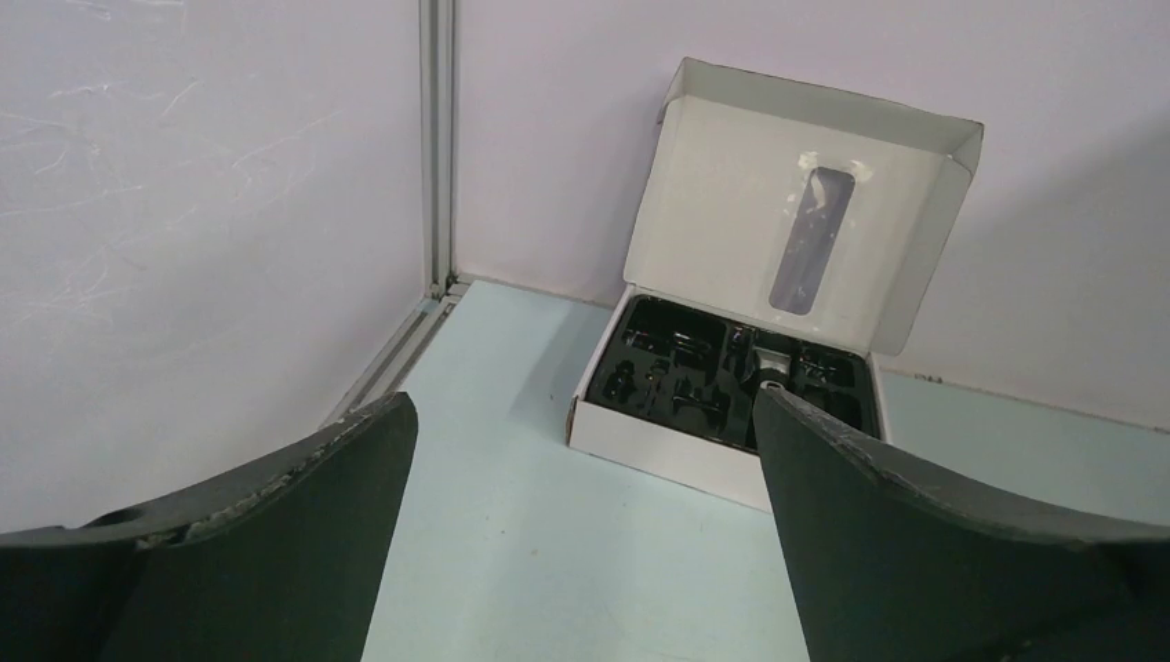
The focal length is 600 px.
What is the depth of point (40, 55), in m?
0.258
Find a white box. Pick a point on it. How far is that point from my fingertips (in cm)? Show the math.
Where the fingertips would meet: at (583, 407), depth: about 14.9 cm
White box: at (785, 155), depth: about 60.2 cm
Ahead = object depth - fingertip depth = 60.2 - 14.9 = 45.3 cm
Right of the fingertips: about 20.1 cm
Down from the fingertips: about -19.9 cm
Distance = sqrt(ahead^2 + right^2 + down^2) = sqrt(45.3^2 + 20.1^2 + (-19.9)^2) = 53.4 cm
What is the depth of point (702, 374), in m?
0.575
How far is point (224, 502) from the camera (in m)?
0.080
